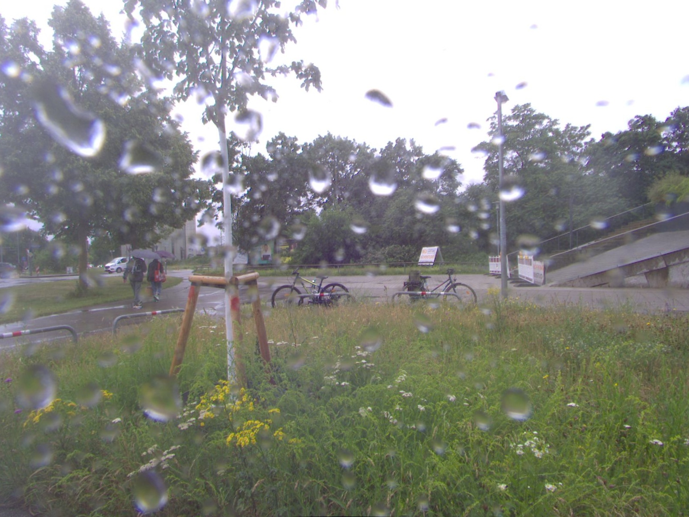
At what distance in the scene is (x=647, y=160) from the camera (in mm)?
34639

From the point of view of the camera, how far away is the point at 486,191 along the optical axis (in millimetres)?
41594

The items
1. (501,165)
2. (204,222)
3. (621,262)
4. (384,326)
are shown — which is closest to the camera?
(384,326)

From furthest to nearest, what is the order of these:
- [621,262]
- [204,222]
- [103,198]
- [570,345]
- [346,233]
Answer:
[204,222] > [346,233] > [103,198] > [621,262] > [570,345]

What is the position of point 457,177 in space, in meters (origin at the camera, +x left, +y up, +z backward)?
(-12.45, 8.48, -46.62)

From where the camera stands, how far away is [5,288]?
21.0 metres

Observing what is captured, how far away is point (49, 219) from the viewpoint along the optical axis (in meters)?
22.7

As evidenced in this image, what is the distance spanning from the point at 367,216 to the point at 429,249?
49.7ft

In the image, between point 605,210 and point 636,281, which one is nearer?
point 636,281

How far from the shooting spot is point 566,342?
15.5 feet

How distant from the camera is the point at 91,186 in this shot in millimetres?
18381

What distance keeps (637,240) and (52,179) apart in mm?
19700

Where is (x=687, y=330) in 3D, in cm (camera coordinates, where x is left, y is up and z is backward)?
(-427, -86, -528)

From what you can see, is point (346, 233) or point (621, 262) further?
point (346, 233)

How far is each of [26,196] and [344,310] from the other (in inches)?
500

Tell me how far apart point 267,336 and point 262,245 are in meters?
44.9

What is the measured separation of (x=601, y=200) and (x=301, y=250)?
27148 mm

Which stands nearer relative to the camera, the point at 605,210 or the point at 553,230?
the point at 605,210

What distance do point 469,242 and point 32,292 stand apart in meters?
33.0

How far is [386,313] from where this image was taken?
295 inches

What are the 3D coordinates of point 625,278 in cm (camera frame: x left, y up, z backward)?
(-921, -64, -1395)

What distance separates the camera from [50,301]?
15679 millimetres

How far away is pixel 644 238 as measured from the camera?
1402 cm
